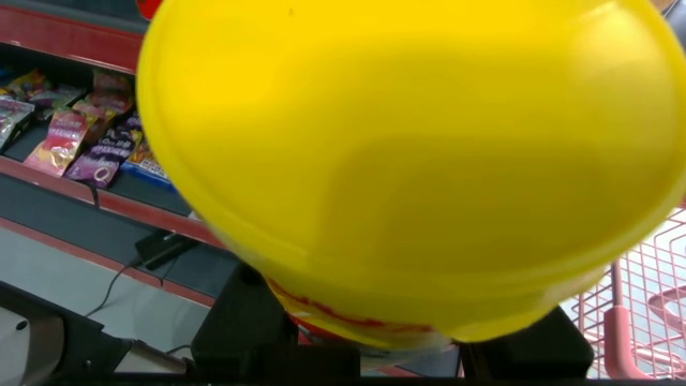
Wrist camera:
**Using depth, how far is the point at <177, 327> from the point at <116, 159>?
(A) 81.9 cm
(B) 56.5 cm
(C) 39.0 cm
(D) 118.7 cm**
B

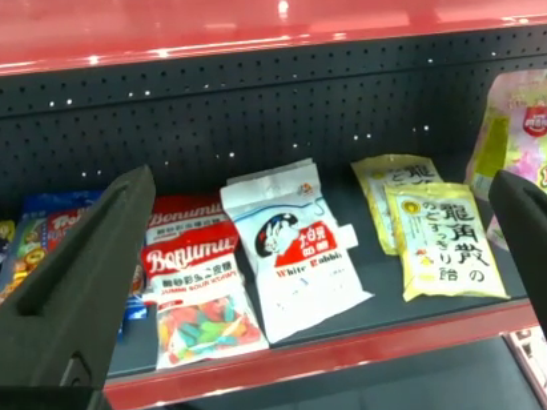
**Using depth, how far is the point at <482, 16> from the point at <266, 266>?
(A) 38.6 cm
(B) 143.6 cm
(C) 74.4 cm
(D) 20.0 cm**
A

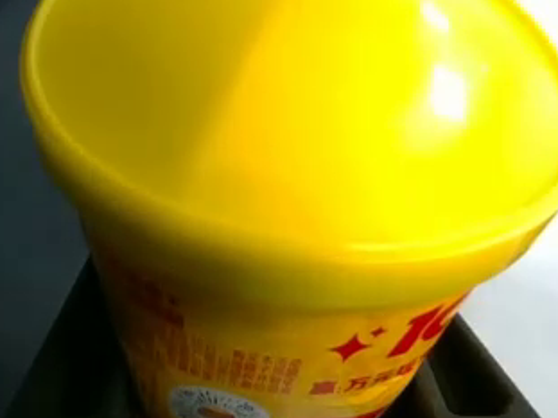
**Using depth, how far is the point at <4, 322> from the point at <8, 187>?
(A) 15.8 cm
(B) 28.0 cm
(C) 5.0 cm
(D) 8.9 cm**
D

